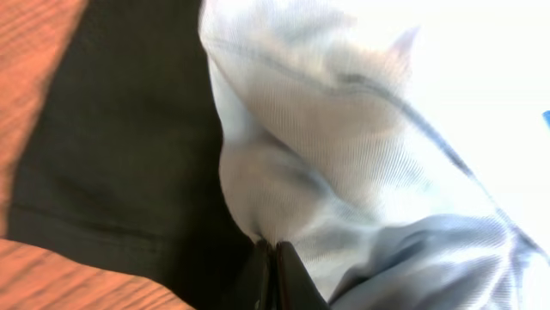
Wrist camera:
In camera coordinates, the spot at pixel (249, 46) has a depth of 0.106 m.
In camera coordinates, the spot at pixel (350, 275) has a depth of 0.120 m.
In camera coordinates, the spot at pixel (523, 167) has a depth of 0.107 m.
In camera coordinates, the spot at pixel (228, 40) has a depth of 0.105 m.
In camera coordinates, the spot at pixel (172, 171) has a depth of 0.119 m.
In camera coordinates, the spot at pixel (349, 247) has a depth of 0.116 m.
